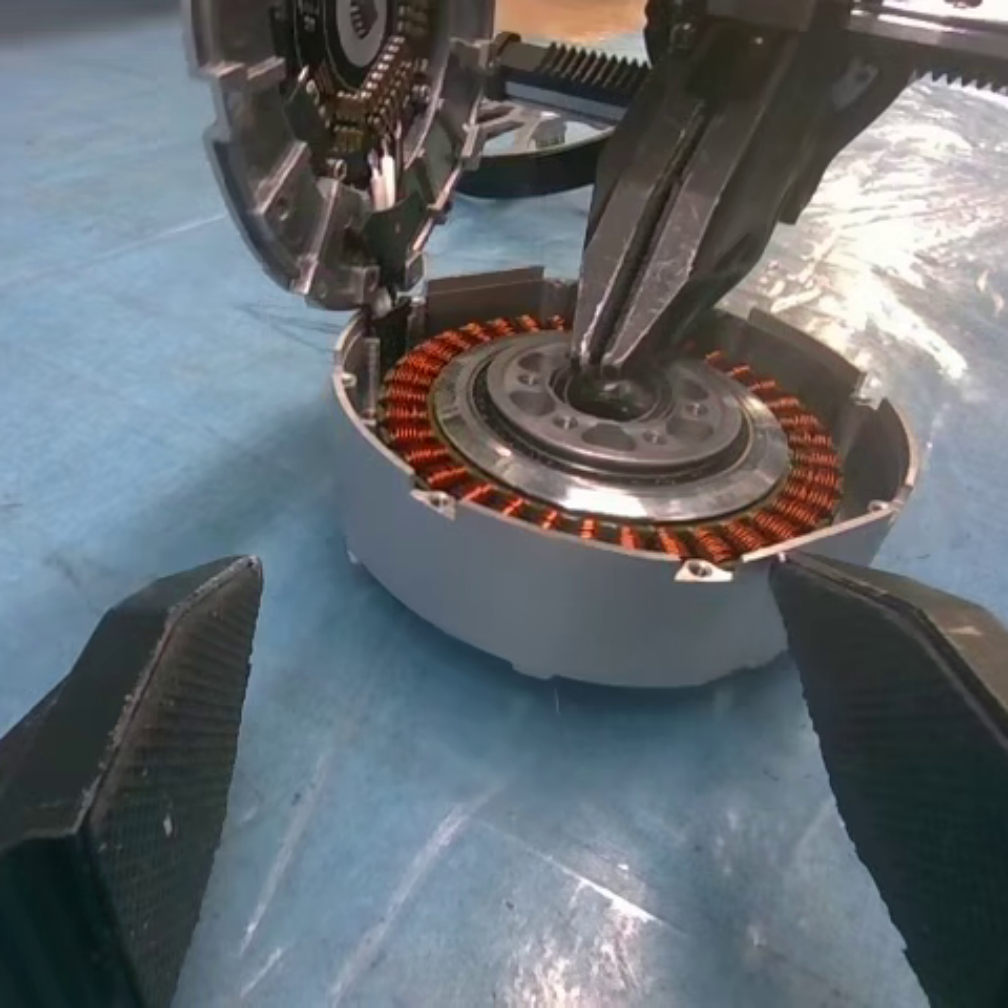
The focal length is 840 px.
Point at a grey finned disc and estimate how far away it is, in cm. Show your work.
Position in the image: (704, 452)
Edge pixels: (433, 395), (789, 469)
Apparent span = sqrt((789 - 433)^2 + (469 - 395)^2) = 364 px
Real span ≈ 5.9 cm
Depth = focal length * real span / apparent span = 840 * 5.9 / 364 = 13.6 cm
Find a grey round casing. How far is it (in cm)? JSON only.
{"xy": [568, 607], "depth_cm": 11.3}
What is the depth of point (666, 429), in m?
0.135
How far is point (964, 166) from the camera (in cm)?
41.0
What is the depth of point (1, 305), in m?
0.211
